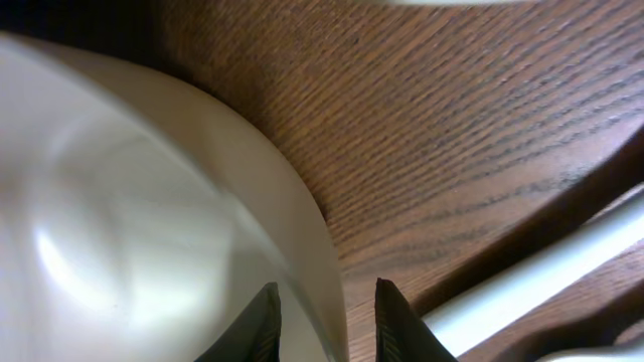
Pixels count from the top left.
1. How far off is the surface at (476, 84) from whoever took this picture? Use millimetres. Just the number.
98
2. How far back from the lens is the surface at (557, 167)? Use millimetres. Just the number.
101
3. depth from camera for the surface at (394, 325)
Use millimetres. Just the number.
68
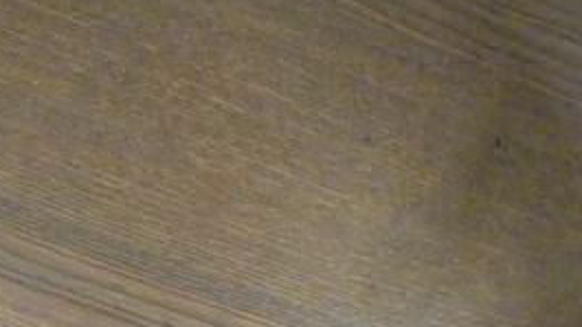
4. How far off is the surface at (137, 58) from whoever took this picture? Use millimetres. Just the number.
306
5. How far back from the lens is the surface at (244, 222)? Use millimetres. Just the number.
313
6. depth from camera for the surface at (23, 207)
Use millimetres. Just the number.
299
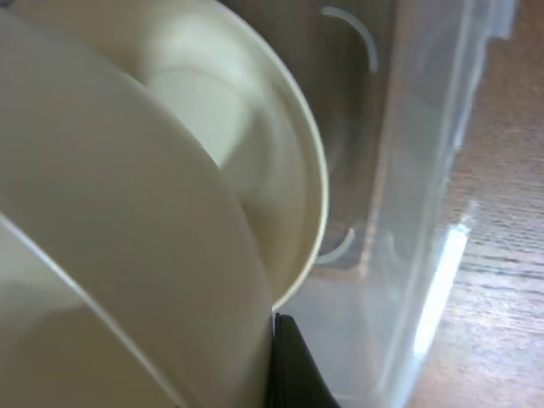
7. How far off is the surface at (246, 104) from whoever took this picture? Use millimetres. Just the number.
200
8. How far back from the lens is the surface at (311, 107)? Use millimetres. Just the number.
198
9. depth from camera for the surface at (444, 299)
Use millimetres. Just the number.
235
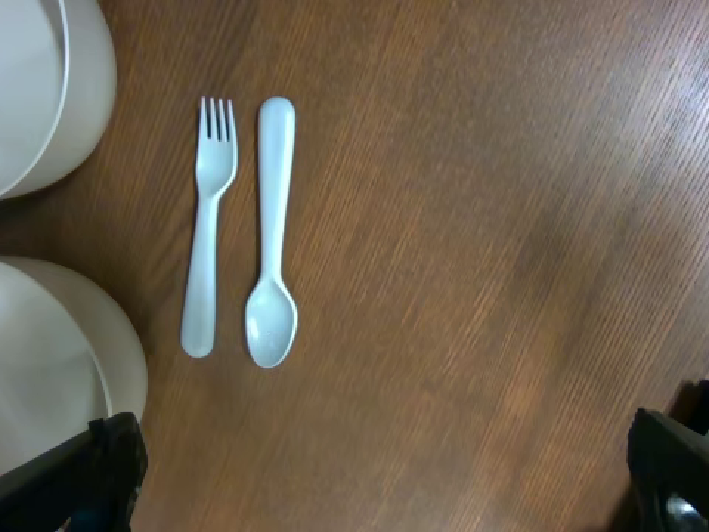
10. How far off is the surface at (375, 201) from whoever took this picture? Use millimetres. Just the number.
284
11. How far back from the lens is the surface at (309, 492)? Use millimetres. Just the number.
323
12. depth from camera for the surface at (55, 167)
Use millimetres. Just the number.
263
